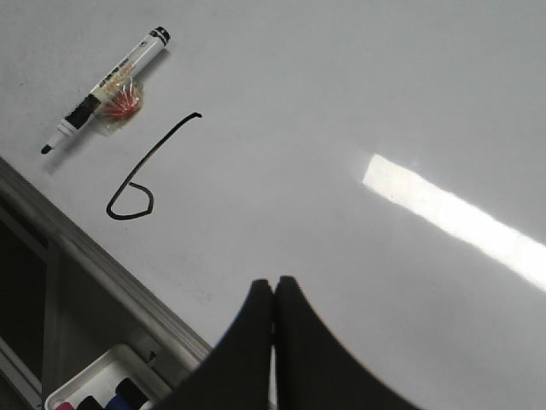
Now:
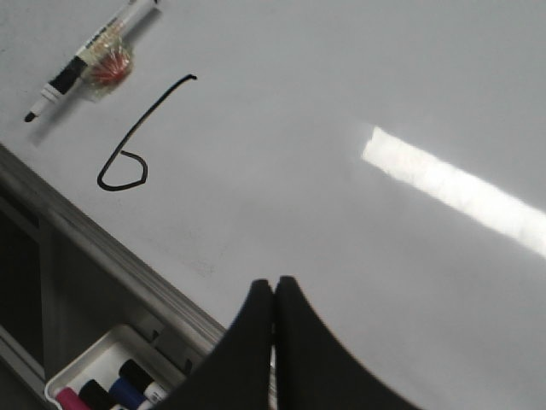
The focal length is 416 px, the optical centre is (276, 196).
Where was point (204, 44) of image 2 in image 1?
[209, 86]
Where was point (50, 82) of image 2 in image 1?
[66, 117]
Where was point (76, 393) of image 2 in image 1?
[74, 407]
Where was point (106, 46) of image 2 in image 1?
[118, 85]
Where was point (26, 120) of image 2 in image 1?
[42, 152]
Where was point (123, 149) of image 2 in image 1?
[131, 180]
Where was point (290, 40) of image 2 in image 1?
[288, 85]
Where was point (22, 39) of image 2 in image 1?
[40, 74]
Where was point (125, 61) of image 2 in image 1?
[136, 99]
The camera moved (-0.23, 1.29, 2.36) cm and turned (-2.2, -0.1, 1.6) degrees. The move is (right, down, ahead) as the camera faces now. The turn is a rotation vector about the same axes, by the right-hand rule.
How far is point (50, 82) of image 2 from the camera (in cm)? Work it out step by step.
Match in image 1: (66, 117)
Lens distortion: small
Without the rotation = (66, 117) rotated by (2.2, 0.1, -1.6) degrees = (63, 106)
Parallax in y = 106 − 82 = 24 px
Pixels from centre = 106 − 196 = -90 px
Depth = (focal length × move down − pixels from centre × move ahead) ÷ parallax = (416 × 1.29 − (-90) × 2.36) ÷ 24 = (536.64 − (-212.4)) ÷ 24 = 749.04 ÷ 24 = 31.2 cm
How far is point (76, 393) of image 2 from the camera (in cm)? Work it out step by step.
Match in image 1: (74, 407)
Lens distortion: small
Without the rotation = (74, 407) rotated by (2.2, 0.1, -1.6) degrees = (84, 393)
Parallax in x = 84 − 76 = 8 px, too small to triangulate
Estimated depth ≈ 36.0 cm
